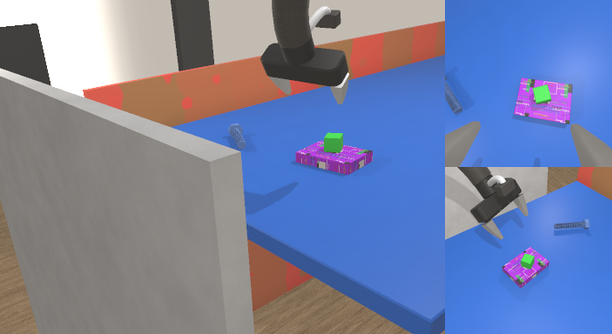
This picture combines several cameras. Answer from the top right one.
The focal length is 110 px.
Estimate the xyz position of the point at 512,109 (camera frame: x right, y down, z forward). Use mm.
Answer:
(-39, 63, 260)

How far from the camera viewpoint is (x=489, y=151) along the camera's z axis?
24.2 cm

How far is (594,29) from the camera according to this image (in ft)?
0.947

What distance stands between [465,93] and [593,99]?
0.321 m

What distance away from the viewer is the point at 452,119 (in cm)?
27.7

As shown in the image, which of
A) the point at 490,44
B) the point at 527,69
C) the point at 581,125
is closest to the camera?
the point at 581,125

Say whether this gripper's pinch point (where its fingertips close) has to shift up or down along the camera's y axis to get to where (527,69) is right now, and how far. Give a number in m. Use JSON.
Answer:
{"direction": "up", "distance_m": 0.084}

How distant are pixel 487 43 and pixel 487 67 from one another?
8.2cm

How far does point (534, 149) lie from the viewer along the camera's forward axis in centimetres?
22.8

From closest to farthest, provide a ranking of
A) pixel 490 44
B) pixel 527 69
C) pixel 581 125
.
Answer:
pixel 581 125, pixel 527 69, pixel 490 44

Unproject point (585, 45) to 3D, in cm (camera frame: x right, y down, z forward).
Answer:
(15.5, -10.3, 27.9)

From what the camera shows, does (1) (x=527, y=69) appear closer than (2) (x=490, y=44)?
Yes

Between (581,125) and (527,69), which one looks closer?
(581,125)

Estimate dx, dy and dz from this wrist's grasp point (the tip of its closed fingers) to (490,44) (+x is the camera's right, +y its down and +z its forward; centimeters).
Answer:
(-10.9, -16.3, 21.4)

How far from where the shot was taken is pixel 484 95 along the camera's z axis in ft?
0.926

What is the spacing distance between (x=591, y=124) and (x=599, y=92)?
0.076 metres

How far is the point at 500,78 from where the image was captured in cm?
29.0

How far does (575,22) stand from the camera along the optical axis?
30.5 centimetres

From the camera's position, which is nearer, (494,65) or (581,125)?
(581,125)

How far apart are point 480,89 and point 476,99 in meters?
0.027

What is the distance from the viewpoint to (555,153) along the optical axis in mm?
219

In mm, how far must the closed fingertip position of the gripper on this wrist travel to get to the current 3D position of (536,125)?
138

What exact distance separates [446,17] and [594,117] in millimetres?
555

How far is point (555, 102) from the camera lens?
22.7cm

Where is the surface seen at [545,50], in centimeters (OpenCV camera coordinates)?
(4.7, -9.3, 29.4)

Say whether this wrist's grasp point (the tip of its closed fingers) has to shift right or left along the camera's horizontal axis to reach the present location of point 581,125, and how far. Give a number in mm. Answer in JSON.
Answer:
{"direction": "right", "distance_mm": 120}

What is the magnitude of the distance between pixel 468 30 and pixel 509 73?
215 mm
